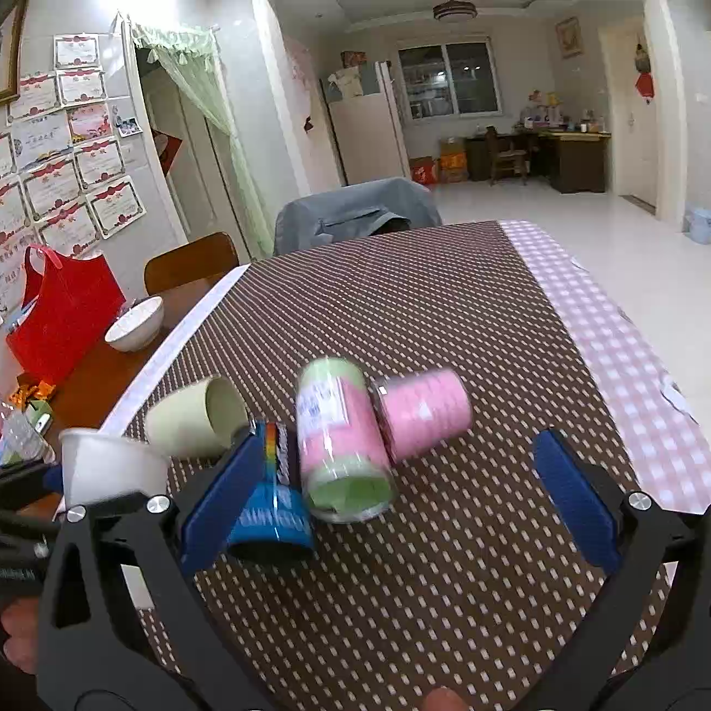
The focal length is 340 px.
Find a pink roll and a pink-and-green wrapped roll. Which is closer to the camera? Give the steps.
Pink roll: pixel (425, 412), depth ≈ 25.0 cm
Pink-and-green wrapped roll: pixel (342, 442), depth ≈ 22.4 cm
Compare the depths: 22.4 < 25.0
Closer: pink-and-green wrapped roll
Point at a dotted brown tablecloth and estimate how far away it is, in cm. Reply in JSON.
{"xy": [425, 317], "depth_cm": 44.0}
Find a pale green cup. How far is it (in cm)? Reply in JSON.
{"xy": [194, 418], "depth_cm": 26.8}
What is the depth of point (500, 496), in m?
0.227
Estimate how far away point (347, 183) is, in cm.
354.4
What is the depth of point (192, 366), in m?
0.461
